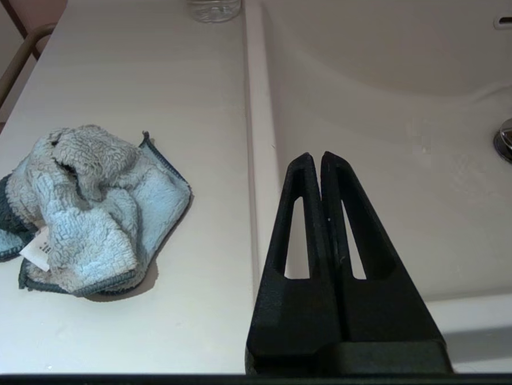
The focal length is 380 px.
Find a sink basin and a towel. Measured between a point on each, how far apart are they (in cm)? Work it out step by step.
Sink basin: at (389, 72), depth ≈ 44.4 cm
Towel: at (95, 188), depth ≈ 25.8 cm
Difference in the image plane ≈ 28.9 cm
Depth difference = 44.4 - 25.8 = 18.6 cm
Total distance = √(difference in the image plane² + depth difference²) = √(28.9² + 18.6²) = 34.4 cm
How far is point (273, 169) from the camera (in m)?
0.240
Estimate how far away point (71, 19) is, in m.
0.456
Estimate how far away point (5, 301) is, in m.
0.241
